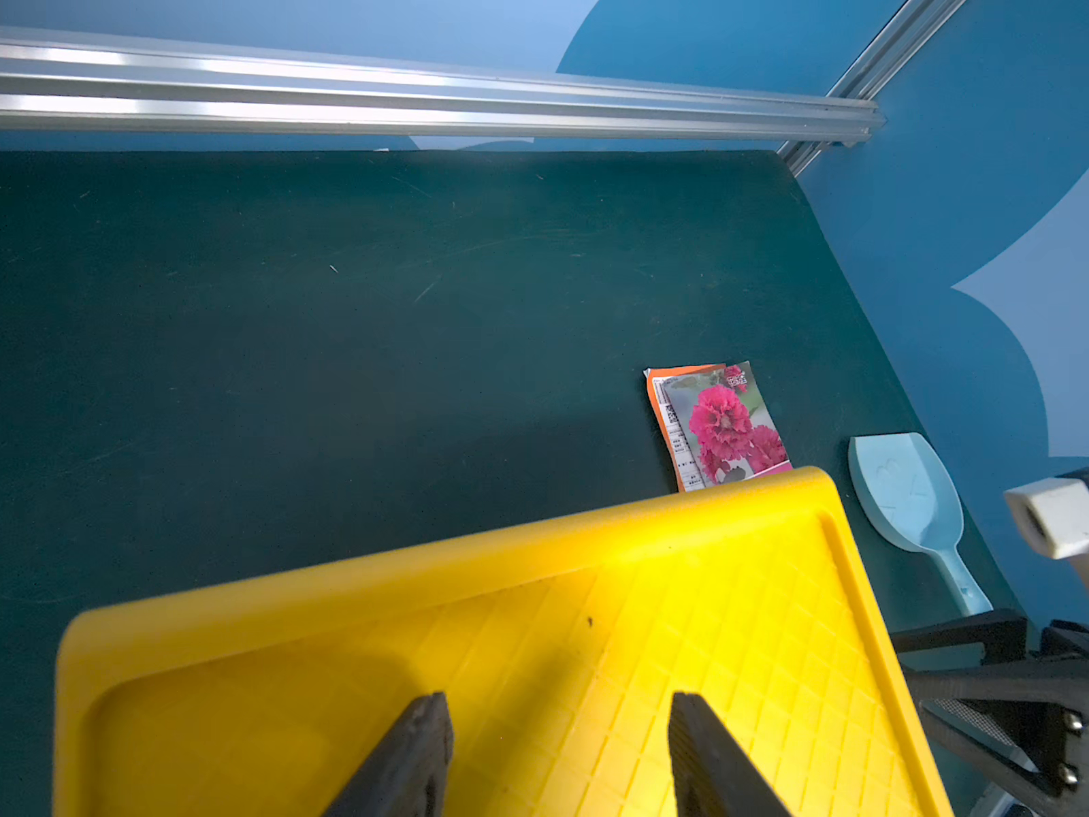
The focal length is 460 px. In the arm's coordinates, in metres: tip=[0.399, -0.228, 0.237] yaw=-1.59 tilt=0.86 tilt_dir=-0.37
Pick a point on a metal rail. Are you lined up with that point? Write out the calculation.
Metal rail: at (253, 80)
Where the gripper would land if lowered vertically: (542, 682)
Error right in the picture ≈ -0.138 m
Error up in the picture ≈ 0.297 m
Picture right, in the arm's axes = (cos(yaw), sin(yaw)) = (cos(-1.59), sin(-1.59)) = (-0.019, -1.000)
Picture up, in the arm's axes = (-sin(yaw), cos(yaw)) = (1.000, -0.019)
Move = error right × picture right + error up × picture up = -0.138 × (-0.019, -1.000) + 0.297 × (1.000, -0.019) = (0.300, 0.132) m
New position = tip + move = (0.399, -0.228) + (0.300, 0.132) = (0.699, -0.096) m
Length of the move = √(0.300² + 0.132²) = 0.328 m
Lined up (within 0.02 m)? 0.328 ≥ 0.02, so no
